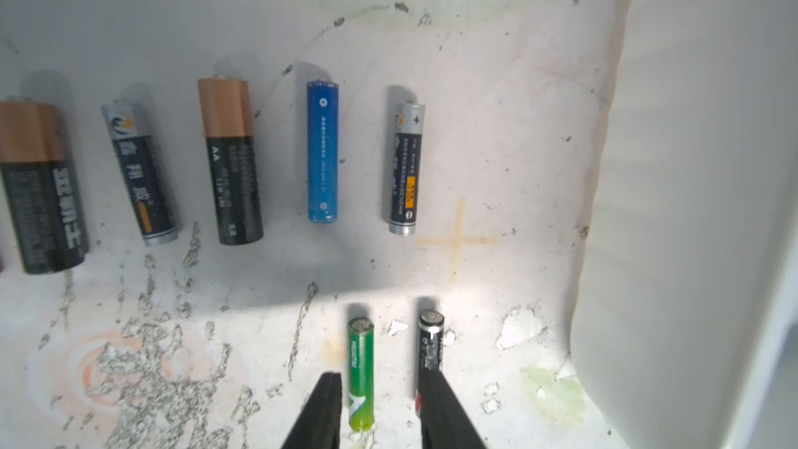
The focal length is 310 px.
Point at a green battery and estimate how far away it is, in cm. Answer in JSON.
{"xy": [360, 328], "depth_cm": 11.9}
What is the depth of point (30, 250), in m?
0.094
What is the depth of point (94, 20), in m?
0.094
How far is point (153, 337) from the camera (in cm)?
11.7
